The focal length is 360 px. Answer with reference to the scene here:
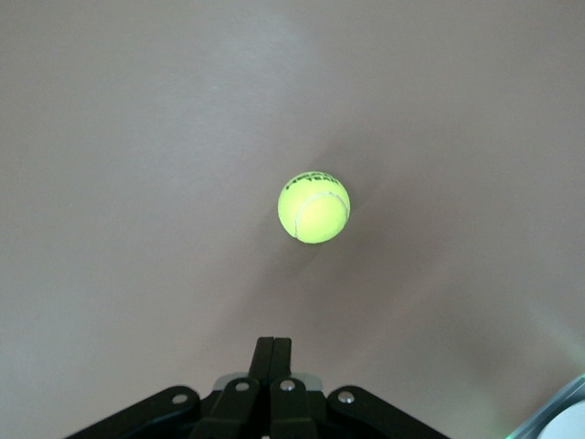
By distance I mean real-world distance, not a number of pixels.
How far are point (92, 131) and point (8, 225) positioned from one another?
0.13 meters

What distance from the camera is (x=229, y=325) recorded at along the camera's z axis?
15.27 inches

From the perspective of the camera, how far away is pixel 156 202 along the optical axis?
350 millimetres

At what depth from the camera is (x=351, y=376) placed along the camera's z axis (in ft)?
1.38

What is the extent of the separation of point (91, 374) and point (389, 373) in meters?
0.34

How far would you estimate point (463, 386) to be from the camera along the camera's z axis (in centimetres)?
44.3

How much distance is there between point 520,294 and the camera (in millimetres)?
418

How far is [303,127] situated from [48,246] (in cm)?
28.0

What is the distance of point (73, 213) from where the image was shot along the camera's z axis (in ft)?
1.14

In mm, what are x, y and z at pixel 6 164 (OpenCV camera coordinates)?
(-272, -56, 331)

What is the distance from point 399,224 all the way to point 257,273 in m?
0.16

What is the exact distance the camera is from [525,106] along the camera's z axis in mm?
359

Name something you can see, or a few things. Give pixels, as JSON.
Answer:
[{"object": "ball", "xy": [313, 208]}]

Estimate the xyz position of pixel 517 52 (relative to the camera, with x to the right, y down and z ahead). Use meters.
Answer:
(0.219, -0.168, 0.345)

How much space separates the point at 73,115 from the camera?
1.065ft
